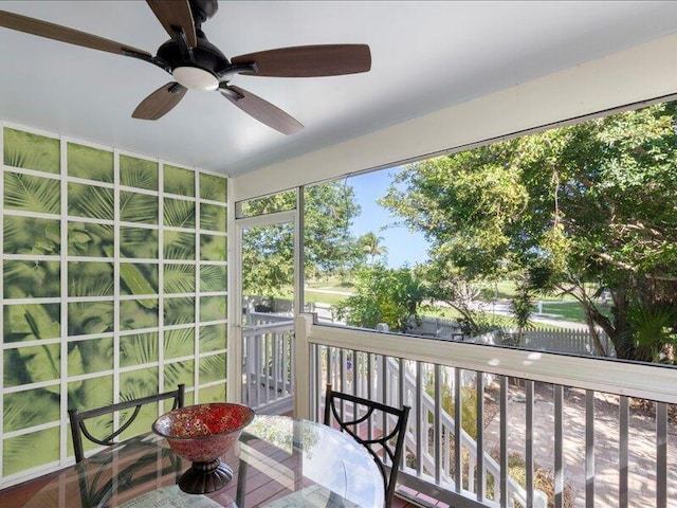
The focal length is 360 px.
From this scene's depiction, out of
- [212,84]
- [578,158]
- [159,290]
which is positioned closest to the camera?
[212,84]

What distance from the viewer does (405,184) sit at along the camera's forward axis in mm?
2590

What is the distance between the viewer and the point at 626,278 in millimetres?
1774

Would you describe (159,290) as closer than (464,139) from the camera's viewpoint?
No

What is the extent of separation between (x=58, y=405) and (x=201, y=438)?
2.26m

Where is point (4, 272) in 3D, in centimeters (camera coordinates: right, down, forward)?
(-229, 13, 248)

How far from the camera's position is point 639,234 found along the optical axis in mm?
1746

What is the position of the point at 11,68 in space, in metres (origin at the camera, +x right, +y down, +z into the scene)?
(-1.64, -0.93, 1.81)

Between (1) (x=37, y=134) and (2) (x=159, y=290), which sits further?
(2) (x=159, y=290)

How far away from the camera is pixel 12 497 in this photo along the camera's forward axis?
241 cm

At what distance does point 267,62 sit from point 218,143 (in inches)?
70.1

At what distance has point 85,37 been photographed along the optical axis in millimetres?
1164

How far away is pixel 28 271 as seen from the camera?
258 cm

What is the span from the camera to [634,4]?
1.37 m

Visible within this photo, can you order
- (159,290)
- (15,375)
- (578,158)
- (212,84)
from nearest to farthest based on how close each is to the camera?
(212,84), (578,158), (15,375), (159,290)

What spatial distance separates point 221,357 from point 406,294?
2.25 metres

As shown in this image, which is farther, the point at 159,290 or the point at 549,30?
the point at 159,290

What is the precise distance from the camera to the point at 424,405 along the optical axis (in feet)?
8.30

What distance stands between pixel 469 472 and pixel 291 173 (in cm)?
267

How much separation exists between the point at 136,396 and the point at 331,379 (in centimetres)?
170

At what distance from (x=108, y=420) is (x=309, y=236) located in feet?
7.34

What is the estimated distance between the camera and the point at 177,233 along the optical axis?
347cm

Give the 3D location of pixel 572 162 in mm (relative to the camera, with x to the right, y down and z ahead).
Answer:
(1265, -494, 1947)
